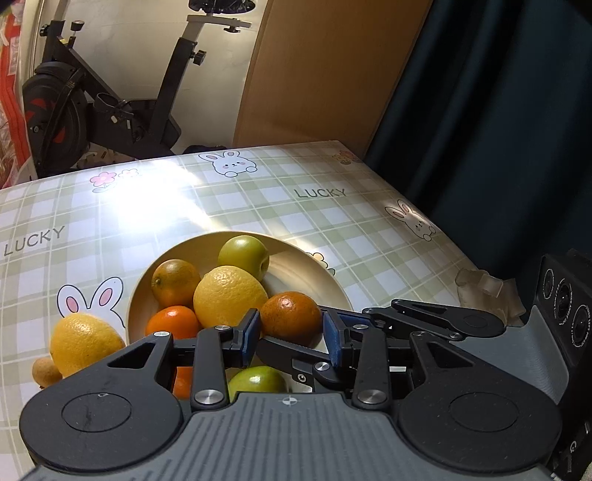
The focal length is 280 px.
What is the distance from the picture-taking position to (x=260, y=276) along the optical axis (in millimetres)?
244

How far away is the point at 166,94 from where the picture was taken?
0.740 metres

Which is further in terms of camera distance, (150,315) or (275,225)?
(275,225)

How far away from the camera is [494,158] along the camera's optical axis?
1.180 ft

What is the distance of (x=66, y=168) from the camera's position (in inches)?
32.98

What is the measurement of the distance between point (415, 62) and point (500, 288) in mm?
464

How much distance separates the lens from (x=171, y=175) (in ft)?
1.159

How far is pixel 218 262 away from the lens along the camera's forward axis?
0.244 m

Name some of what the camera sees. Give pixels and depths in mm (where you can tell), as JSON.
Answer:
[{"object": "wooden panel", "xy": [314, 73], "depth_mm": 477}, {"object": "large lemon", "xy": [85, 342], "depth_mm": 136}, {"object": "dark curtain", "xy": [499, 129], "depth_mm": 338}, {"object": "tan bowl", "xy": [207, 244], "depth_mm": 258}, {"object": "small brown fruit", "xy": [44, 372]}, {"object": "checked tablecloth", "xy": [333, 222], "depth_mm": 368}]

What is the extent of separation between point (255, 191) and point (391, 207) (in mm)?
229

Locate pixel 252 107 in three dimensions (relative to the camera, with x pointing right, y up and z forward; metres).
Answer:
(-0.079, 0.303, 0.532)

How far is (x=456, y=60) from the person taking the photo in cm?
38.0

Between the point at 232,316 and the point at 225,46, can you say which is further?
the point at 225,46

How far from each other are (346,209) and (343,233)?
0.179 ft

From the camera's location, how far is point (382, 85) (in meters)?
0.492

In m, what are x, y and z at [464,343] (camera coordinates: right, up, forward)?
(0.097, -0.052, 0.125)

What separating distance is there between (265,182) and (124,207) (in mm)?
200

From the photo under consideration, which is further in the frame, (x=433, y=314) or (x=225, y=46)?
(x=225, y=46)
